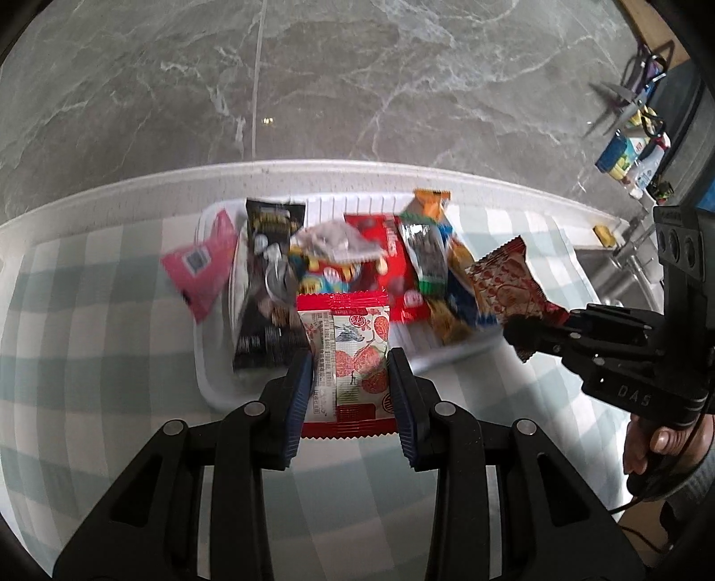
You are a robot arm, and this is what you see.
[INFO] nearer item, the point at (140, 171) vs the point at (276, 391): The point at (276, 391).
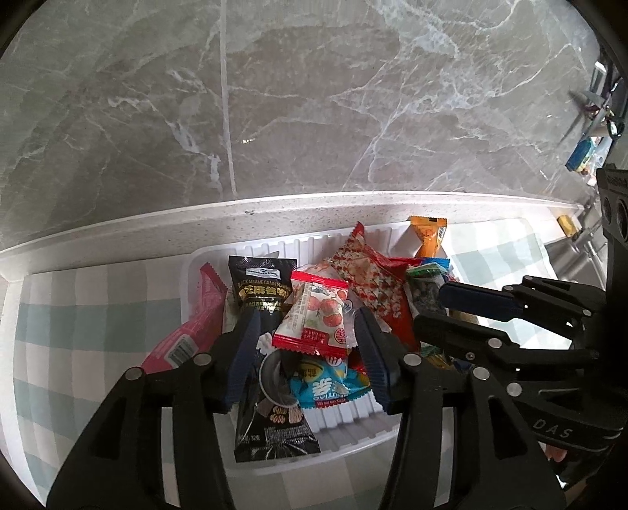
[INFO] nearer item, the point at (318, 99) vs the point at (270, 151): The point at (318, 99).
